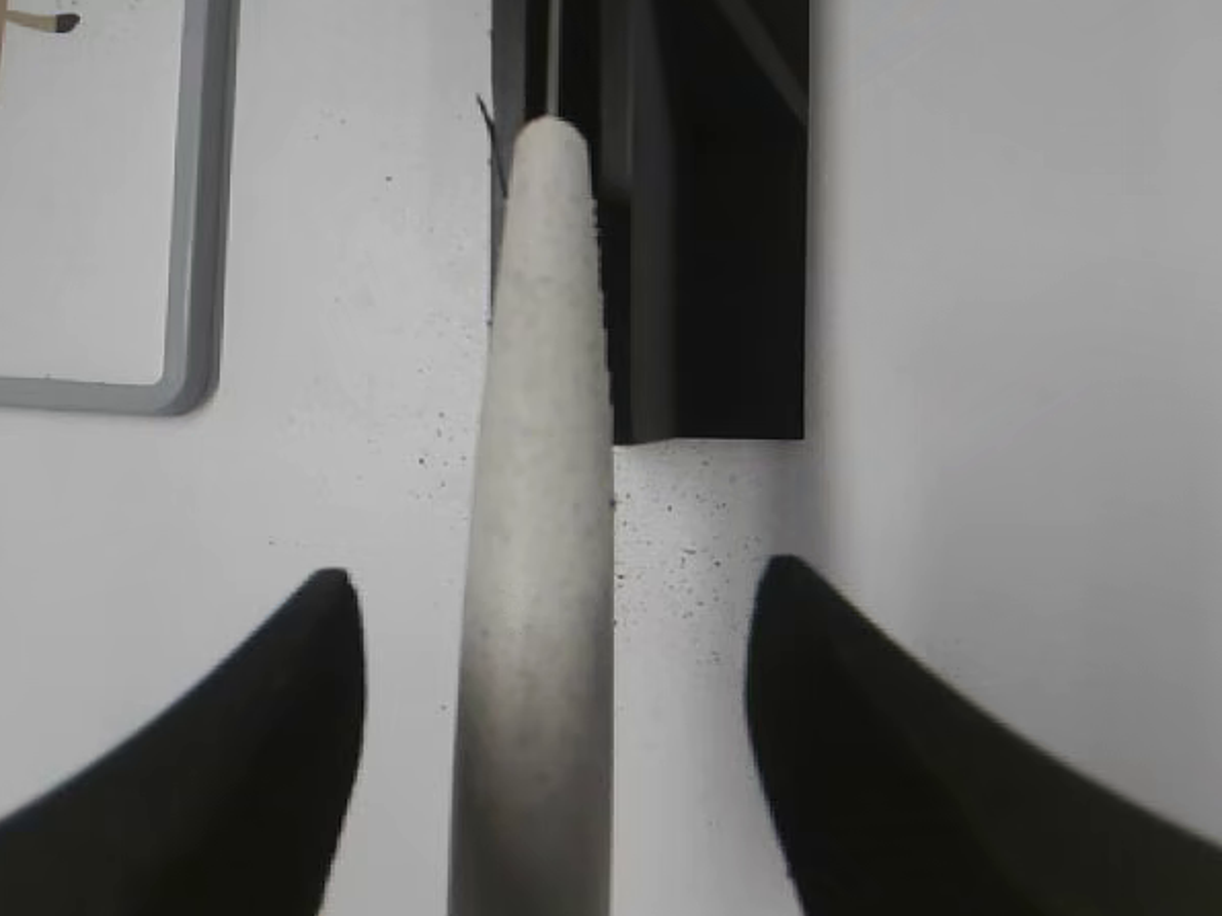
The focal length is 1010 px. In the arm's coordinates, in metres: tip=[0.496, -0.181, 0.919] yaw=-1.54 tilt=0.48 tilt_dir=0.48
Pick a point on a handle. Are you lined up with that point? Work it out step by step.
Handle: pixel (541, 493)
Spot straight below the gripper: (558, 643)
Offset right in the picture ≈ 0.000 m
Offset up in the picture ≈ 0.019 m
Picture right, in the arm's axes = (cos(yaw), sin(yaw)) = (cos(-1.54), sin(-1.54)) = (0.031, -1.000)
Picture up, in the arm's axes = (-sin(yaw), cos(yaw)) = (1.000, 0.031)
Move = offset right · picture right + offset up · picture up = 0.000 · (0.031, -1.000) + 0.019 · (1.000, 0.031) = (0.019, 0.001) m
Target = tip + move = (0.496, -0.181) + (0.019, 0.001) = (0.515, -0.180) m
Distance to move = √(0.019² + 0.001²) = 0.019 m
Lined up (within 0.02 m)? 0.019 < 0.02, so yes
